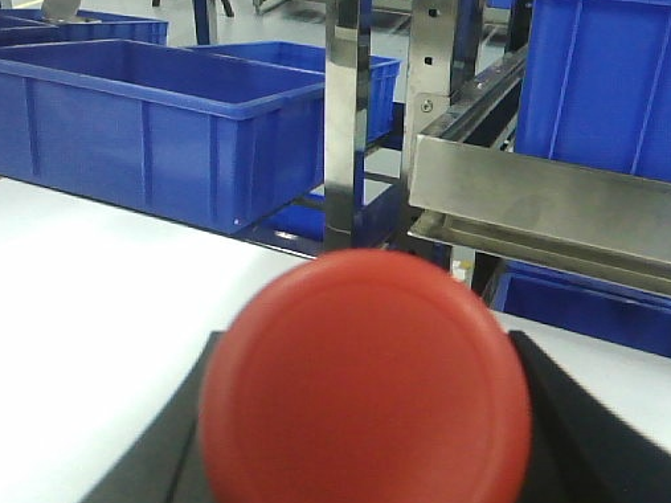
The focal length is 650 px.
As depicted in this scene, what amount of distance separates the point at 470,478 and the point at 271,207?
838 mm

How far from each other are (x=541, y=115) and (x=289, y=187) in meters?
0.467

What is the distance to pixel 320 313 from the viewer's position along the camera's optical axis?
8.6cm

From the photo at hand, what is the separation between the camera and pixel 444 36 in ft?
2.108

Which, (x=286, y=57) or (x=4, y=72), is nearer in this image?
(x=4, y=72)

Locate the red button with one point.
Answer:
[364, 396]

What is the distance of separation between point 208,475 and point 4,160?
1006 mm

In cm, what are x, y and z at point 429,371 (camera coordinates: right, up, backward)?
(1.2, -1.5, -8.6)

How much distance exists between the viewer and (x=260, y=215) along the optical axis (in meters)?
0.882

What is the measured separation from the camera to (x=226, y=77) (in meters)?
1.131

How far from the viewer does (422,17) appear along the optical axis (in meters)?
0.642

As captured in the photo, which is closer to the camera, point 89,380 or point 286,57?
point 89,380

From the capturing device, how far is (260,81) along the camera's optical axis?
1.106m

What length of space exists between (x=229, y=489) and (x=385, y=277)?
0.032 m

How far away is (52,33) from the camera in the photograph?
1.294m

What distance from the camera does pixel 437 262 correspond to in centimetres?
79.5

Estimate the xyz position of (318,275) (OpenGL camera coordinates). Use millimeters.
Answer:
(-2, -3, -87)

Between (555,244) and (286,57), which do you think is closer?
(555,244)
